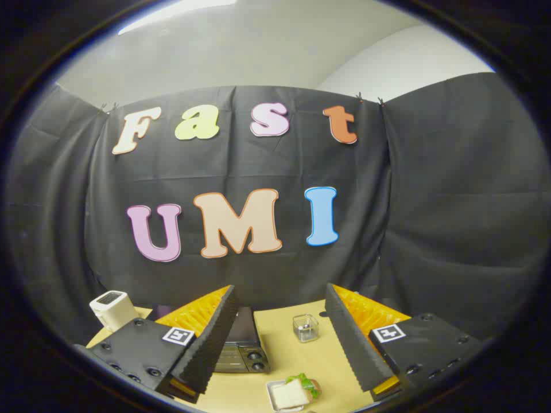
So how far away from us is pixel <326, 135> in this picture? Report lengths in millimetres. Around 919 mm.
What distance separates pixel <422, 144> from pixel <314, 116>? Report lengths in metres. Around 0.617 m.
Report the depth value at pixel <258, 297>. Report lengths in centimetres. Around 79.8 cm.
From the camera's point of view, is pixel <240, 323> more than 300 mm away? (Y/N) Y.
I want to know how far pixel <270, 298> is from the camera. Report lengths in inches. Around 31.8 in.
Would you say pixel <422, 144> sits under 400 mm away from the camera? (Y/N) N.
